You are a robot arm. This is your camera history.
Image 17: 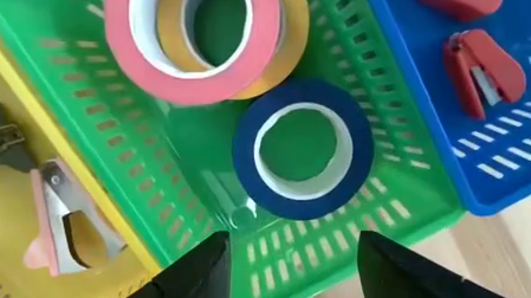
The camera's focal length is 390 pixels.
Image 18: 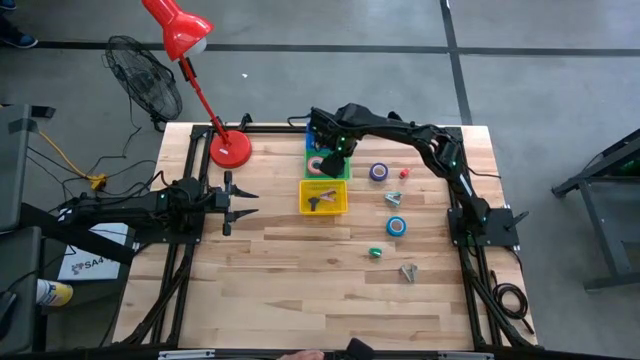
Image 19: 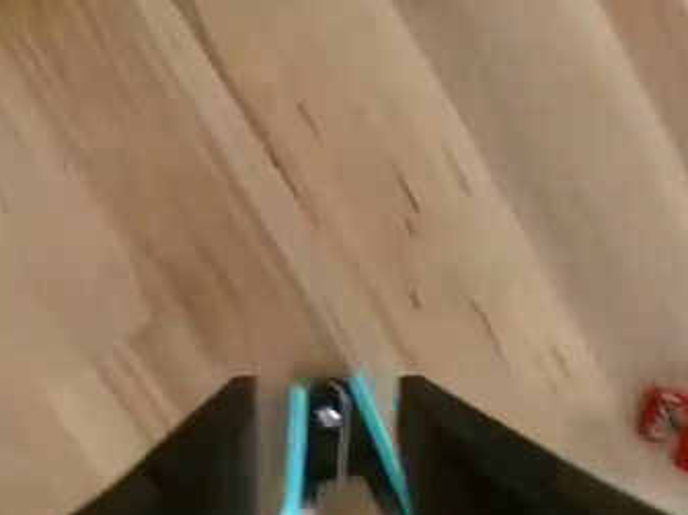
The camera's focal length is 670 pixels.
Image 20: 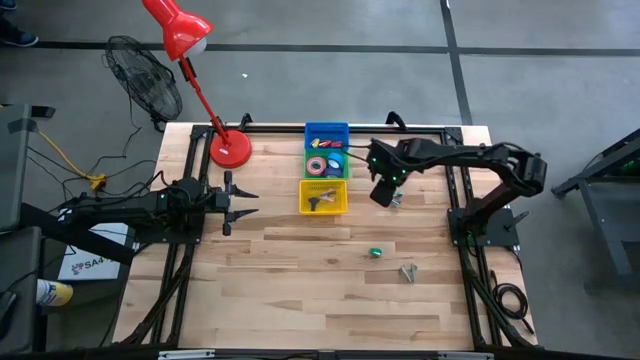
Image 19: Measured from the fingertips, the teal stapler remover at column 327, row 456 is 7.0 centimetres away.
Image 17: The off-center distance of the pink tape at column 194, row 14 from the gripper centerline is 4.0 centimetres to the left.
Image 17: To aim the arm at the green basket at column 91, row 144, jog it 7.2 centimetres to the left and 2.0 centimetres up.
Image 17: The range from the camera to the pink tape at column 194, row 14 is 16.5 centimetres.
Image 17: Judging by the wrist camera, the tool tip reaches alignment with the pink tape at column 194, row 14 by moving up.
